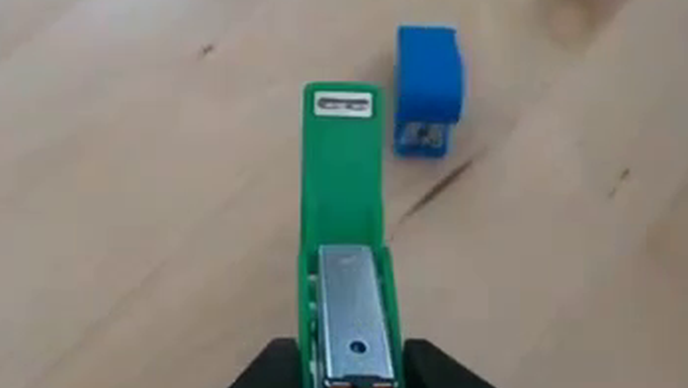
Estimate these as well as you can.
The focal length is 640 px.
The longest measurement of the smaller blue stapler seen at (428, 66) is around 4 centimetres.
